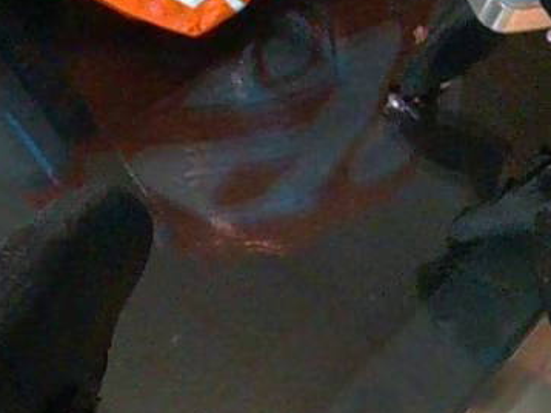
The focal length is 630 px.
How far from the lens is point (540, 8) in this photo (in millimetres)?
178

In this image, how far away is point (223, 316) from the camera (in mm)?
255

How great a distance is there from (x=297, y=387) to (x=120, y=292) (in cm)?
15.7

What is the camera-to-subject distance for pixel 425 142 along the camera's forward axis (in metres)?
0.278

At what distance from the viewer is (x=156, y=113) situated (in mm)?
322

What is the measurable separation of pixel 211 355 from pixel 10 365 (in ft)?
0.616

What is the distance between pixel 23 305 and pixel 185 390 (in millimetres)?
186

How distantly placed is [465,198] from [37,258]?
215 millimetres

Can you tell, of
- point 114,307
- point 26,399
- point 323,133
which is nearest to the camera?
point 26,399

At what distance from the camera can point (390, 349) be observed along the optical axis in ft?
0.778

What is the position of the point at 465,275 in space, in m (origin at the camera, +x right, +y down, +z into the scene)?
(0.075, 0.027, 0.245)

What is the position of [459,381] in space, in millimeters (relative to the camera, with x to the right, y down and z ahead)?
(67, 64, 228)

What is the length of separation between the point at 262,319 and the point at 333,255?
3.9 centimetres

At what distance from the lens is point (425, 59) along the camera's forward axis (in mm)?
284

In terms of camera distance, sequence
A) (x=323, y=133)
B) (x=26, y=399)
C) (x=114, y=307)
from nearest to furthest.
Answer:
(x=26, y=399) → (x=114, y=307) → (x=323, y=133)

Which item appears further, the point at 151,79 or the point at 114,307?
the point at 151,79

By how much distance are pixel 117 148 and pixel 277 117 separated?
0.083m

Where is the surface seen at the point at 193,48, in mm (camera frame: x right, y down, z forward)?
(-45, -87, 340)

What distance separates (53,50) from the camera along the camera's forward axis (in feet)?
1.185

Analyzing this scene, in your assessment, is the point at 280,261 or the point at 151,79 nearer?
the point at 280,261

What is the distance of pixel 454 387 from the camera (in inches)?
8.97

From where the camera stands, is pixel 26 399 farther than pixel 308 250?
No

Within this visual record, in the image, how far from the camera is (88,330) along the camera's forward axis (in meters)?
0.078
